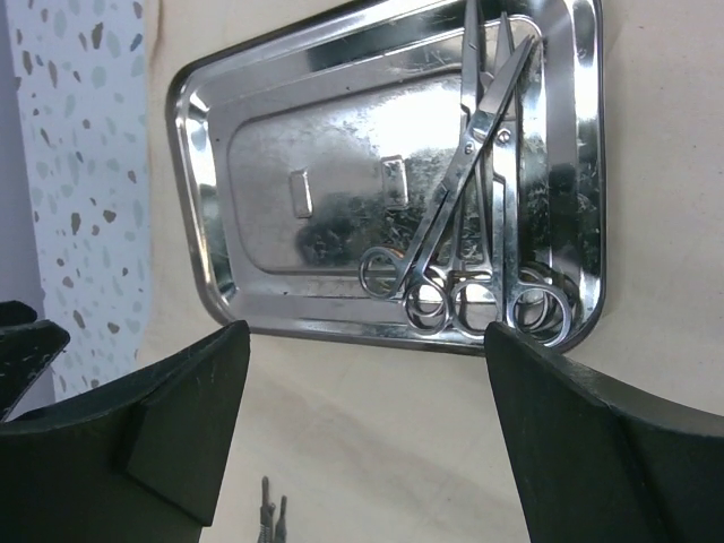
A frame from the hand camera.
the cloth at (x=373, y=453) to the surface at (x=378, y=94) straight line: 0.201 meters.
distance camera to the surface at (x=304, y=191): 0.247 meters.
the surface at (x=385, y=501) z distance from camera: 0.272 meters.
lens-to-cloth at (x=373, y=453) distance: 0.267 meters.
estimated depth of the surface at (x=378, y=94): 0.211 meters.
measured depth of the surface at (x=643, y=493): 0.063 meters.
line length the surface at (x=643, y=493) to the surface at (x=385, y=501): 0.236 meters.
